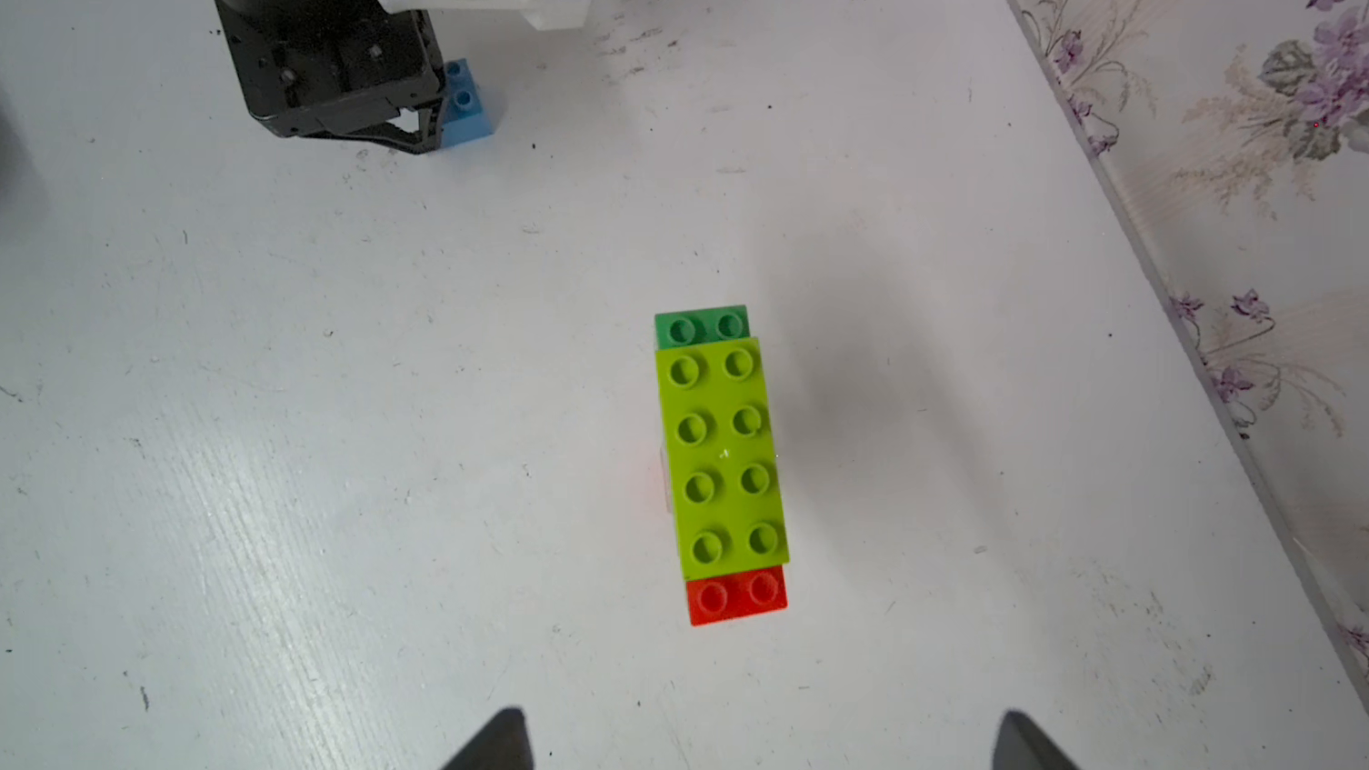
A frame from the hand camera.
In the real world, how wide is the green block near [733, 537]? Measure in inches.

Approx. 1.2 in

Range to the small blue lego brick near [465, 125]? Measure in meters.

Approx. 0.325 m

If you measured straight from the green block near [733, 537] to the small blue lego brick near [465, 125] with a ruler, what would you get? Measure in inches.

Approx. 10.6 in

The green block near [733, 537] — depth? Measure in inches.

Approx. 7.0 in

